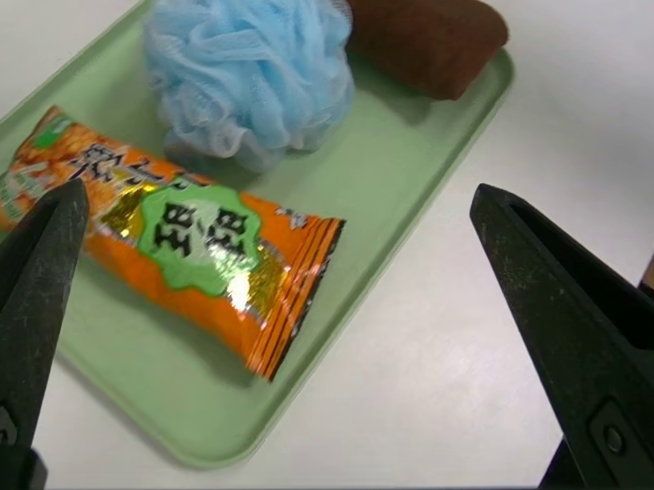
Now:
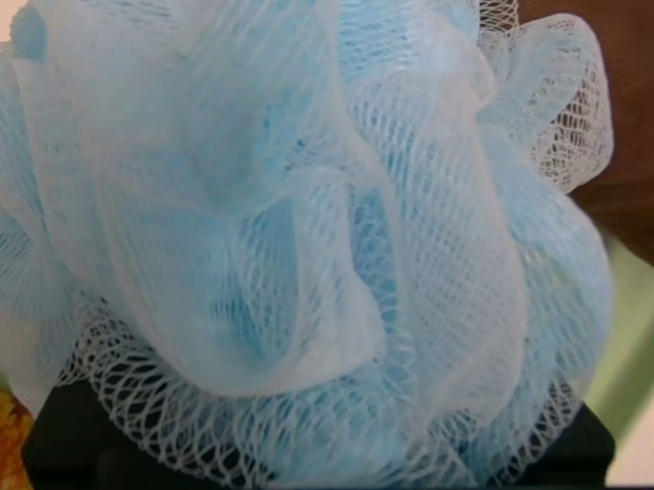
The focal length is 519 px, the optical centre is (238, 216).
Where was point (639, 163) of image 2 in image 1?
[406, 32]
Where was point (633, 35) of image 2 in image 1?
out of view
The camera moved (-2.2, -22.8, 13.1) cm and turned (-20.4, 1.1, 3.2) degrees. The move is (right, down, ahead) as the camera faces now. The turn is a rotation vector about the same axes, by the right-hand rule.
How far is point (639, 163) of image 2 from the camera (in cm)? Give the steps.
Match in image 1: (406, 32)
Lens distortion: small
With the camera's turn undone = (406, 32) rotated by (20.4, -1.1, -3.2) degrees = (414, -228)
Parallax in y = -228 - 163 = -391 px
Pixels from centre = -228 - 216 = -444 px
Depth = (focal length * move down - pixels from centre * move ahead) / parallax = (519 * (-22.8) - (-444) * 13.1) / (-391) = (-11833.2 - (-5816.4)) / (-391) = -6016.8 / (-391) = 15.4 cm
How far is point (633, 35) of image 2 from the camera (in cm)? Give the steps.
Match in image 1: out of view, so can't triangulate
Depth by eye ~ 15.1 cm
